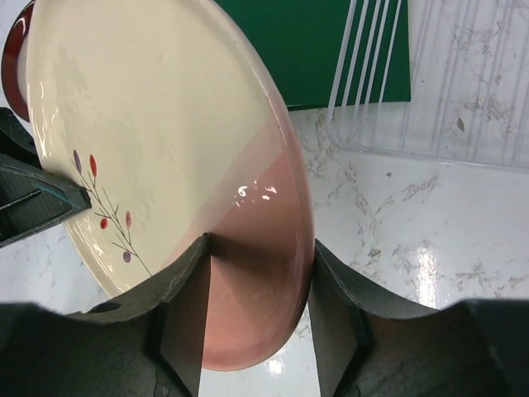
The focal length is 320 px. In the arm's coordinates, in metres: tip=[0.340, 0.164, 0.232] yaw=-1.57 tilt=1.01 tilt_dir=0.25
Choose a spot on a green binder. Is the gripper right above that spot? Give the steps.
Green binder: at (296, 35)
Going straight down, the gripper lands at: (258, 244)
Gap right in the picture ~ -0.027 m (measured parallel to the ground, though from here the point appears right of the landing spot)
Gap up in the picture ~ 0.212 m
Picture right, in the arm's axes = (cos(yaw), sin(yaw)) = (cos(-1.57), sin(-1.57)) = (0.001, -1.000)
Picture up, in the arm's axes = (-sin(yaw), cos(yaw)) = (1.000, 0.001)
Move = gap right * picture right + gap up * picture up = -0.027 * (0.001, -1.000) + 0.212 * (1.000, 0.001) = (0.212, 0.027) m
New position = tip + move = (0.340, 0.164) + (0.212, 0.027) = (0.552, 0.191) m
Length of the move = sqrt(0.212**2 + 0.027**2) = 0.214 m
Lined up (within 0.02 m)? 0.214 >= 0.02, so no
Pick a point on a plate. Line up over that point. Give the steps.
Plate: at (159, 109)
Going straight down, the gripper lands at: (258, 244)
Gap right in the picture ~ -0.040 m
Gap up in the picture ~ 0.063 m
Picture right, in the arm's axes = (cos(yaw), sin(yaw)) = (cos(-1.57), sin(-1.57)) = (0.001, -1.000)
Picture up, in the arm's axes = (-sin(yaw), cos(yaw)) = (1.000, 0.001)
Move = gap right * picture right + gap up * picture up = -0.040 * (0.001, -1.000) + 0.063 * (1.000, 0.001) = (0.063, 0.040) m
New position = tip + move = (0.340, 0.164) + (0.063, 0.040) = (0.403, 0.204) m
Length of the move = sqrt(0.063**2 + 0.040**2) = 0.075 m
Lined up to begin with (within 0.02 m)? 0.075 >= 0.02, so no
